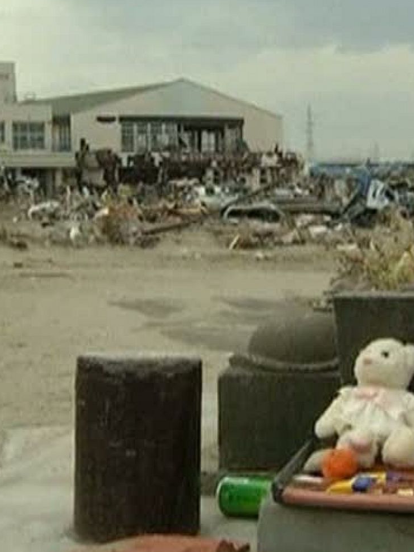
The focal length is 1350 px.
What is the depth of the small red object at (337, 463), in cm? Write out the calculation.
Opposite edges: (321, 465), (358, 465)
Physical span ≈ 14.6 cm
Apparent span = 358 − 321 = 37 px
Distance from the camera = focal length × physical span / apparent span = 1350 × 14.6 / 37 = 532.7 cm
